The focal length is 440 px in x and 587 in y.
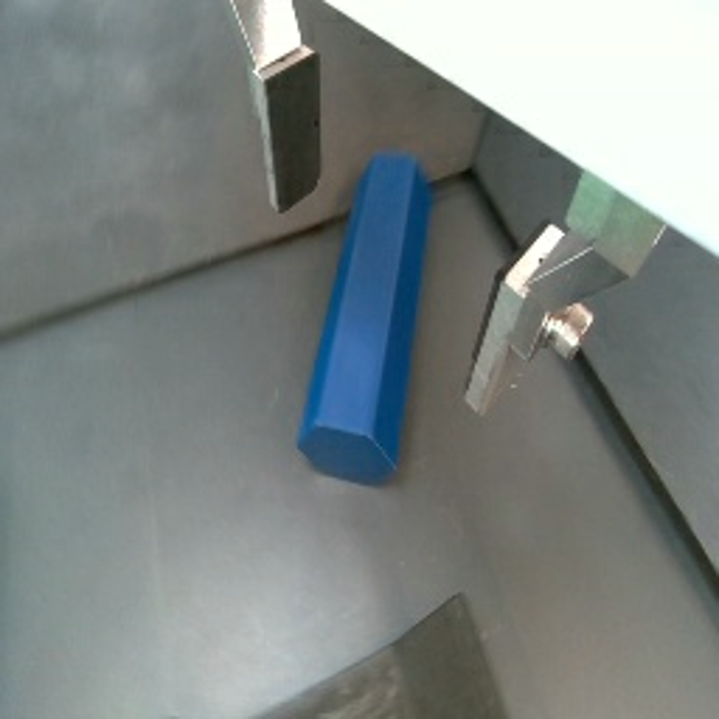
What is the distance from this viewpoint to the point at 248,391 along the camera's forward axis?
26.1 centimetres

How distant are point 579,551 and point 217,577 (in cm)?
18.0

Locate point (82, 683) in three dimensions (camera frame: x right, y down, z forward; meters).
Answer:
(-0.122, 0.110, 0.199)

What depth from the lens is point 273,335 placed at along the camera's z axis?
0.910ft

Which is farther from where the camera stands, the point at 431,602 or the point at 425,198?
the point at 425,198

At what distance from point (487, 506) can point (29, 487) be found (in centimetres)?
24.8

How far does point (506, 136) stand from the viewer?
0.307 m

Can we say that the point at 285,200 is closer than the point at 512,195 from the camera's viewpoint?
Yes

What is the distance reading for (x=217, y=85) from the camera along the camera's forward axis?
0.912 feet

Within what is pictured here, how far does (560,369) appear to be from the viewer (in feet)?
0.855

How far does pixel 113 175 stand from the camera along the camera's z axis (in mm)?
274

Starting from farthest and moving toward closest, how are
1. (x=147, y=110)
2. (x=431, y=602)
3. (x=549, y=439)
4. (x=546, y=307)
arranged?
(x=147, y=110) → (x=549, y=439) → (x=431, y=602) → (x=546, y=307)

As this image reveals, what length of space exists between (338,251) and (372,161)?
53 mm

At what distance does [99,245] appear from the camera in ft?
0.919

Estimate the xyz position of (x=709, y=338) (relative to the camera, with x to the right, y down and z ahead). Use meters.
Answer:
(0.175, -0.009, 0.213)

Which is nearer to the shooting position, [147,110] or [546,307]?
[546,307]

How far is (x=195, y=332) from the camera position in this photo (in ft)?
0.918

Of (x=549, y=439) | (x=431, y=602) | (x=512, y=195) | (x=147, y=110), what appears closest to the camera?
(x=431, y=602)

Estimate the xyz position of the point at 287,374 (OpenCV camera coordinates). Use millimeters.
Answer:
(-38, 6, 265)

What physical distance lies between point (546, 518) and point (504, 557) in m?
0.028

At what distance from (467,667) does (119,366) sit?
23.2 centimetres

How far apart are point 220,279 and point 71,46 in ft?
0.431

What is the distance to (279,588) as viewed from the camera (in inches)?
8.41
